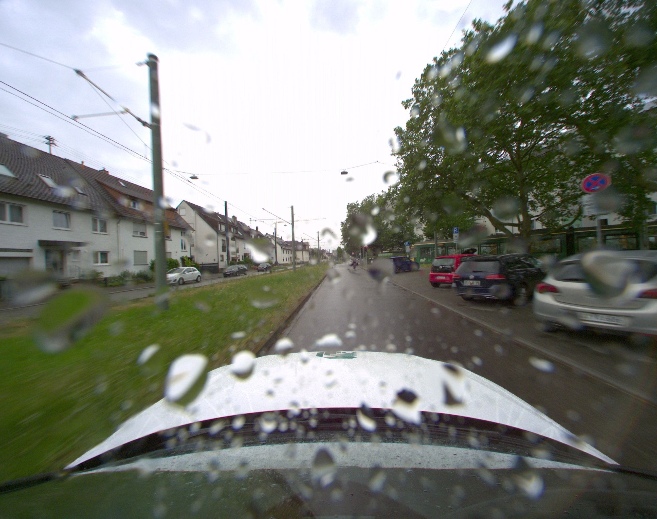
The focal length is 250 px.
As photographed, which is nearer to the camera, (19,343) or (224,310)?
(19,343)

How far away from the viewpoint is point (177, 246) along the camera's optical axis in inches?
1250

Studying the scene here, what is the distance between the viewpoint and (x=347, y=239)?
7594cm

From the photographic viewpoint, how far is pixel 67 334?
4.46 meters

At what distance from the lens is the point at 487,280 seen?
6834 millimetres

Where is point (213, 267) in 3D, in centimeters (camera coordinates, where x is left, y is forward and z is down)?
(1894, 3906, 148)

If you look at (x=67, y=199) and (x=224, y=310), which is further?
(x=67, y=199)

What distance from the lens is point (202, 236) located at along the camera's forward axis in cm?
4200

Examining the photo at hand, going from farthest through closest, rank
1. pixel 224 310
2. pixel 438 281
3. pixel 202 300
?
pixel 438 281
pixel 202 300
pixel 224 310

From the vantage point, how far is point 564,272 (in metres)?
4.14

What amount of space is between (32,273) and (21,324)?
16.0m

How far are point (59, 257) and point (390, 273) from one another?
1031 inches

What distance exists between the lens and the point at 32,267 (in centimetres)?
1690

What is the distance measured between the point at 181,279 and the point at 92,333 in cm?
1763

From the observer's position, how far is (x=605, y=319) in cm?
367

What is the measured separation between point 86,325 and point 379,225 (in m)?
49.3

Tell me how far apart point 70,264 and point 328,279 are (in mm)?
20126

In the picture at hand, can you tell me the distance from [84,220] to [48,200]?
116 inches

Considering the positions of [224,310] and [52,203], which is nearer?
[224,310]

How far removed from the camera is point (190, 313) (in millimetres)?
6221

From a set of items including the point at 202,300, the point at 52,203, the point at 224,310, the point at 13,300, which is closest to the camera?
the point at 224,310

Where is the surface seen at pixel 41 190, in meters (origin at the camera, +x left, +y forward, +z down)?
(21.08, 17.77, -4.82)

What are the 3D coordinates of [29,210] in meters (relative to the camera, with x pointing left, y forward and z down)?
(20.64, 16.71, -3.18)
